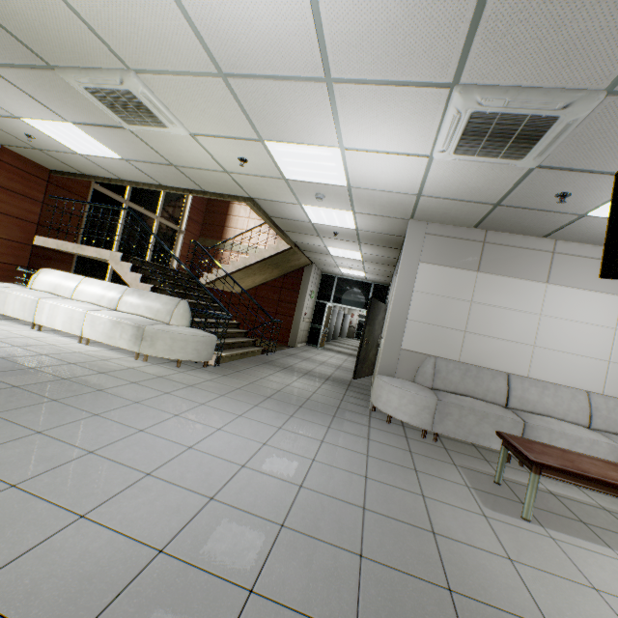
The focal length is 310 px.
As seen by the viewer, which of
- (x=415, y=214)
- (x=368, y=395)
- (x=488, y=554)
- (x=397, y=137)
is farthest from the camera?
(x=368, y=395)

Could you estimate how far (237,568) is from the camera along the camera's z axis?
156 cm

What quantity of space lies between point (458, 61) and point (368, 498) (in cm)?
331

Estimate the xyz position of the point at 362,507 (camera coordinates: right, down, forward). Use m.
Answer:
(0.40, 1.50, 2.33)

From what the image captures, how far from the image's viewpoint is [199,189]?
6.15 metres

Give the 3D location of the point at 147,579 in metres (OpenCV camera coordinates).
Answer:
(-0.73, 1.23, 1.40)

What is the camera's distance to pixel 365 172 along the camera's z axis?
4.01 metres

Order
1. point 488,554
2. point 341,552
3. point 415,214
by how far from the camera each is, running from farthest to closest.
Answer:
1. point 415,214
2. point 488,554
3. point 341,552

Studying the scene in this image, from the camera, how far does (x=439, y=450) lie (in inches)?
155

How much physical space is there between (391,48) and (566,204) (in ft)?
9.83

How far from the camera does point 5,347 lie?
424 cm

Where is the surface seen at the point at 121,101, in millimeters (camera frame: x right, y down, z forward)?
(-2134, -2354, 3512)

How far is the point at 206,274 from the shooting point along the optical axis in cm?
973

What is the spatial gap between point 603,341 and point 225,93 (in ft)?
19.8

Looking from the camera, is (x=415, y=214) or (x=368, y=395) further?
(x=368, y=395)

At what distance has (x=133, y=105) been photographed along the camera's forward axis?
3535 millimetres

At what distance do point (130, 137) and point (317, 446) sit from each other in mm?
4924

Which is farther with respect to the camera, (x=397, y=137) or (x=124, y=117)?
(x=124, y=117)

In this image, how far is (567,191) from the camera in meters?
3.45

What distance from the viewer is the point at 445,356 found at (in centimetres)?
505

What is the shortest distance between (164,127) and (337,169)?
224 centimetres

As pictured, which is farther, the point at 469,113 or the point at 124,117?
the point at 124,117

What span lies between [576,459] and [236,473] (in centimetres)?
319
